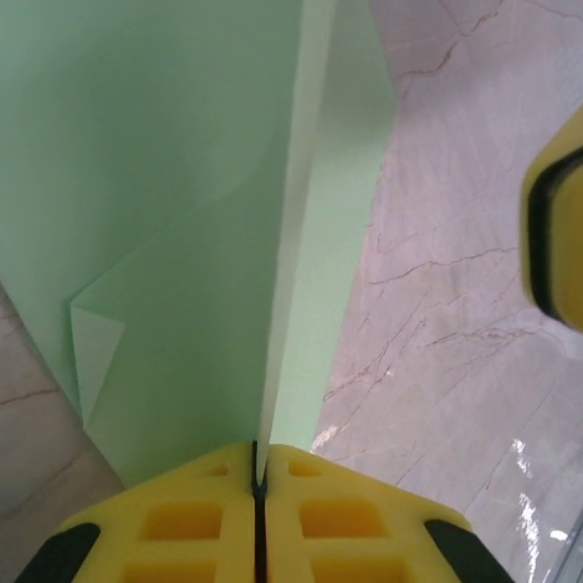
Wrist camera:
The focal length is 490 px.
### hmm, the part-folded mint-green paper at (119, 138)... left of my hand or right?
Left.

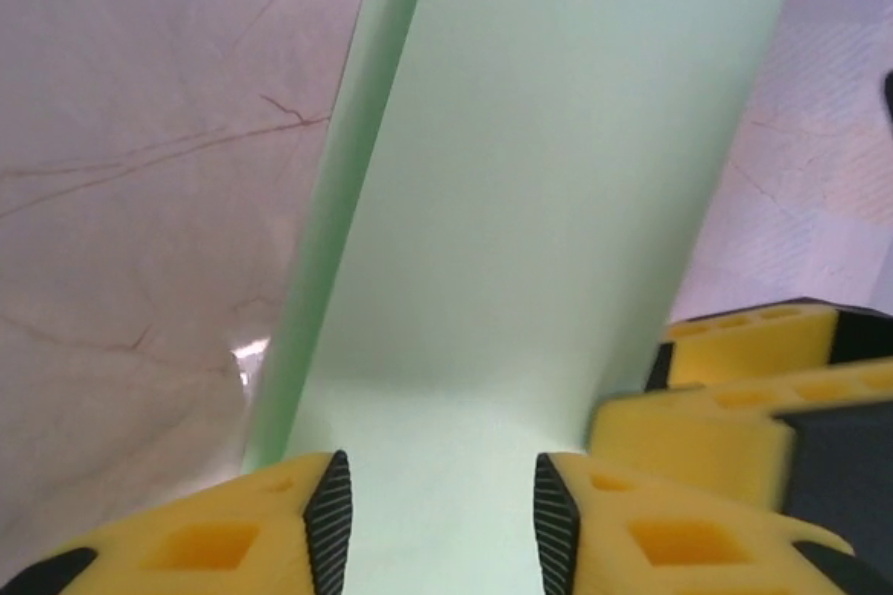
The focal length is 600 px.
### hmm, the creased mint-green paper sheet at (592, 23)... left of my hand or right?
Right.

